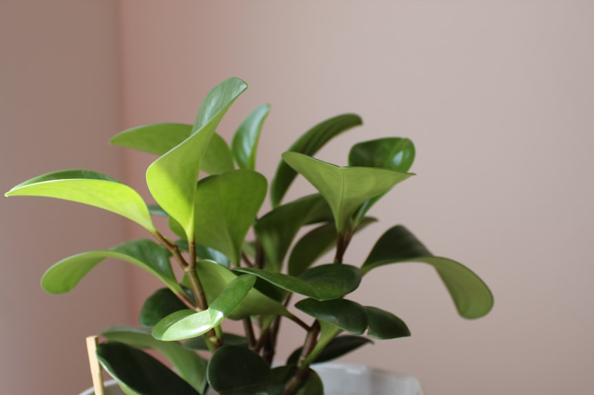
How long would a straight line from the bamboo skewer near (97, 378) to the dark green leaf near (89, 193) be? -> 10.2 centimeters
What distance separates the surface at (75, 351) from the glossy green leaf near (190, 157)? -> 33.2 centimeters
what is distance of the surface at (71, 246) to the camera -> 71.0 centimeters
